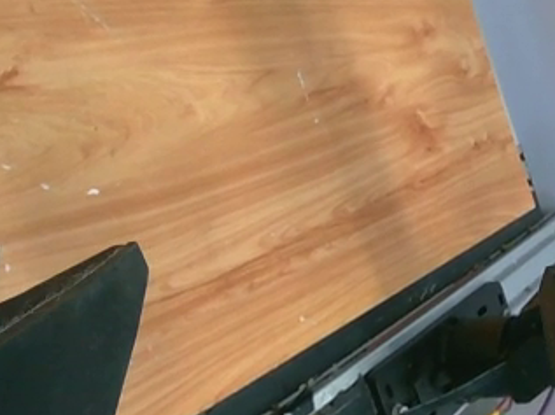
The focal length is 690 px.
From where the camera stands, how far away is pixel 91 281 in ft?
0.410

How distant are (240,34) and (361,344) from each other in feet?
0.780

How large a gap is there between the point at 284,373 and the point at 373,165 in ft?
0.601

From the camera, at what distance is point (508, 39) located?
0.759m

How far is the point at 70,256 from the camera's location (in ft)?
1.194

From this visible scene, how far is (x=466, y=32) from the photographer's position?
2.236ft

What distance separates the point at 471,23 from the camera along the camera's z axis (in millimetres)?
693

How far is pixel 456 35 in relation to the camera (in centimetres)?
66.6

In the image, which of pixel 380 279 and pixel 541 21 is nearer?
pixel 380 279

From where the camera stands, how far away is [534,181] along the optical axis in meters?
0.792

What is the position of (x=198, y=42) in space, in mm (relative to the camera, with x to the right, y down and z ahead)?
(-50, -106, 446)

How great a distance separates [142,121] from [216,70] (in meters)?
0.071

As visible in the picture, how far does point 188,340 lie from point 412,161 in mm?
269

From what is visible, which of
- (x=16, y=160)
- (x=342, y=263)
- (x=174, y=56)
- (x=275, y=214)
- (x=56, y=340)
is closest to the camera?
(x=56, y=340)

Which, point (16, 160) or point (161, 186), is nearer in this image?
point (16, 160)

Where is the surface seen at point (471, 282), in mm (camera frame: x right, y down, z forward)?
(175, 68, 603)

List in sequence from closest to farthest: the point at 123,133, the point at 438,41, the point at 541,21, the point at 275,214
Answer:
1. the point at 123,133
2. the point at 275,214
3. the point at 438,41
4. the point at 541,21

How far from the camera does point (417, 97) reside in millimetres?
600

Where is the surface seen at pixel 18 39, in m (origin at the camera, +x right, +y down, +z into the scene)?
(-0.134, -0.088, 0.367)

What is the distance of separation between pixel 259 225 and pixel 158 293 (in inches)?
3.47

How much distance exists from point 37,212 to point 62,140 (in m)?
0.041

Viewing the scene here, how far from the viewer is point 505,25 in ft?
2.486

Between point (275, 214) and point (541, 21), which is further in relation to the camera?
point (541, 21)
